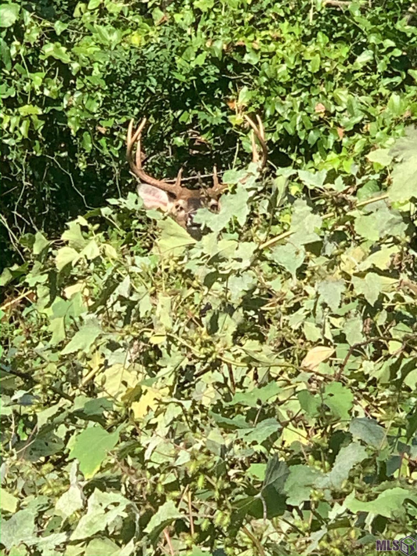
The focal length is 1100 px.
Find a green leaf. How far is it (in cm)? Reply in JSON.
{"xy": [100, 513], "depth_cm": 267.3}
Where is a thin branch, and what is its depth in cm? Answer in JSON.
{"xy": [190, 515], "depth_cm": 270.2}
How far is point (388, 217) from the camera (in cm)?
321.7
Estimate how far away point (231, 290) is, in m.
3.237
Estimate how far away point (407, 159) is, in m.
2.980
